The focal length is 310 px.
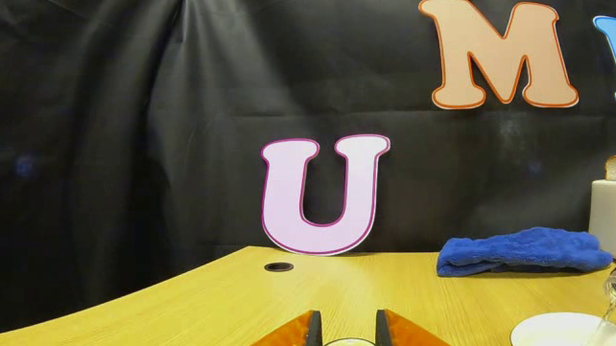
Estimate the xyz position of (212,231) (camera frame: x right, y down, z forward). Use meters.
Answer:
(-0.260, 0.176, 0.787)

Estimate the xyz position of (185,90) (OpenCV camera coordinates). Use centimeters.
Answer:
(-34.8, -25.9, 78.7)

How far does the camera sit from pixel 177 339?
25.8 cm

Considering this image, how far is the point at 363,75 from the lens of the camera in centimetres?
70.9

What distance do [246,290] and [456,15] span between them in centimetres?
78.3

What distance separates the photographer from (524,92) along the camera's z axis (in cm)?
55.0

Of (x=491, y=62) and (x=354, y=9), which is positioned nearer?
(x=491, y=62)

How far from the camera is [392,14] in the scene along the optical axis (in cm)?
65.5

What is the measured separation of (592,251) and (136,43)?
119.4 cm

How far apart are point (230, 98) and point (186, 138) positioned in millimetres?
175

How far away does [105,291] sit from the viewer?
596mm

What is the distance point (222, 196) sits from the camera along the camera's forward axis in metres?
0.803

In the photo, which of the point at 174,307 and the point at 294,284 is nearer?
the point at 174,307

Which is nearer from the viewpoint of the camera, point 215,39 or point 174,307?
point 174,307

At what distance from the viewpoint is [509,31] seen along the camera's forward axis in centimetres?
54.1

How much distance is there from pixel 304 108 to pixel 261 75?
0.578ft

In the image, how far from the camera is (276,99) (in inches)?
31.52

